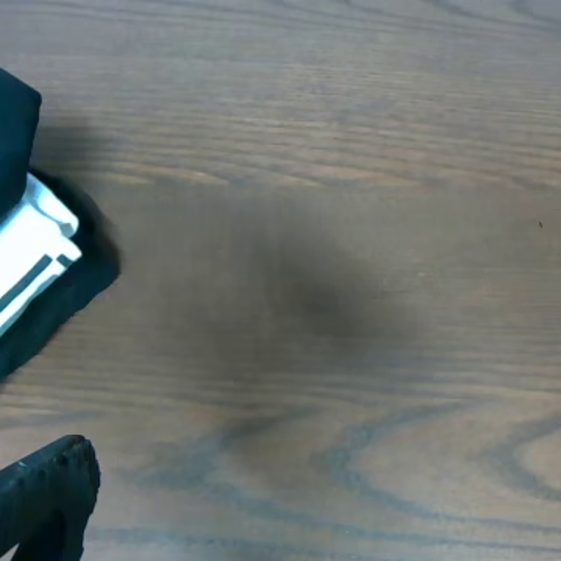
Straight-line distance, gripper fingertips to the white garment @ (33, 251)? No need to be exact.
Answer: About 10 in from the white garment.
